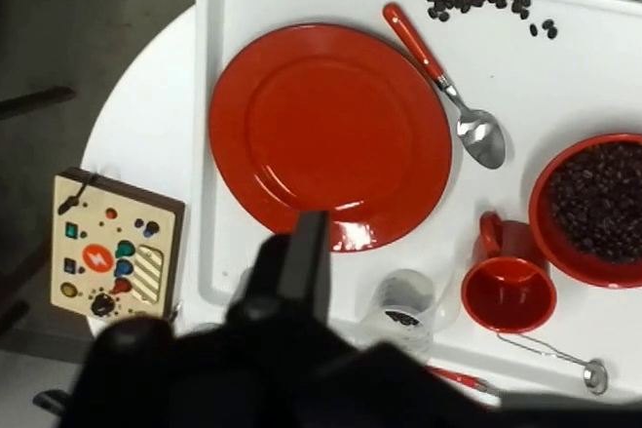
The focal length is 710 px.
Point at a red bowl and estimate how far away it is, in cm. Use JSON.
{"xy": [609, 273], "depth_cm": 70.0}
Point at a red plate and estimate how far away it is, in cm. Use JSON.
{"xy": [327, 127], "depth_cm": 73.3}
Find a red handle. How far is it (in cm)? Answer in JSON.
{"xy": [414, 42], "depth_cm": 67.9}
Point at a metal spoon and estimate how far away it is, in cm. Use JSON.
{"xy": [483, 139], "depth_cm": 70.6}
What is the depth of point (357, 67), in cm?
70.1
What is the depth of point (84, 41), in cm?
168.9
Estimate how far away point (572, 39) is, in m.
0.655
